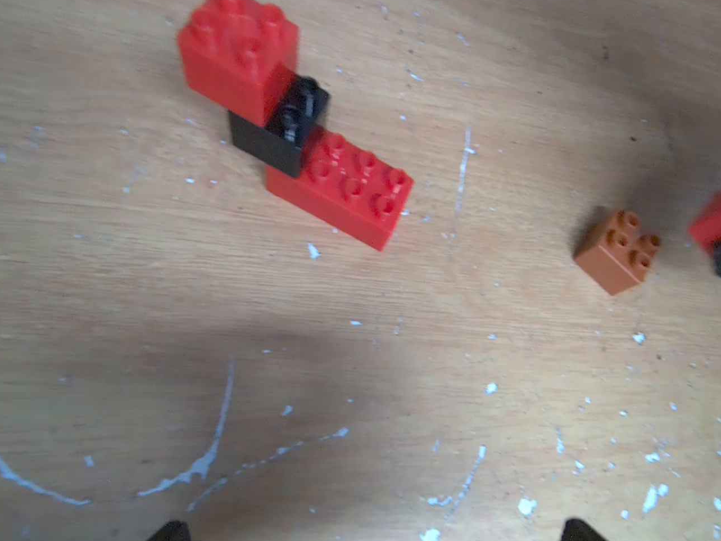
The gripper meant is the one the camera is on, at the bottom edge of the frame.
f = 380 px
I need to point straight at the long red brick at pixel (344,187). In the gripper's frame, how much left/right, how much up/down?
Left by 1.0 cm; up by 6.3 cm
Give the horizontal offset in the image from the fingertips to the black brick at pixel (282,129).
Left by 3.3 cm
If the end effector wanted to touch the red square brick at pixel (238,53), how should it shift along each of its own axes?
Left by 4.4 cm; up by 10.7 cm; forward by 9.1 cm
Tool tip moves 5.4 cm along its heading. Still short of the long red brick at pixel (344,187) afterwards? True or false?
True
